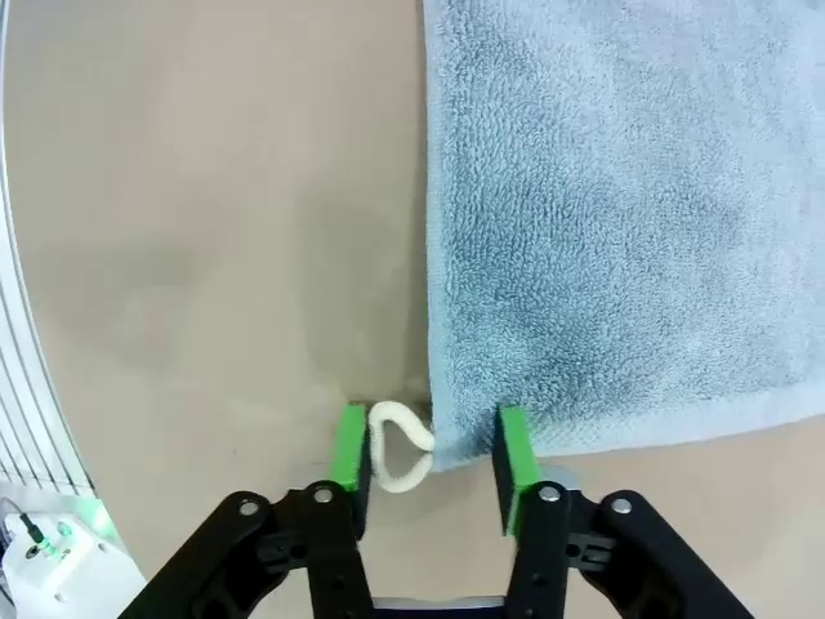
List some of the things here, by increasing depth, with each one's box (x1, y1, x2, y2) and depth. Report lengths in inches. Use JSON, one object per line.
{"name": "blue towel", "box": [424, 0, 825, 468], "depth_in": 5.1}
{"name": "white ribbed basket", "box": [0, 0, 94, 496], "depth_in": 13.2}

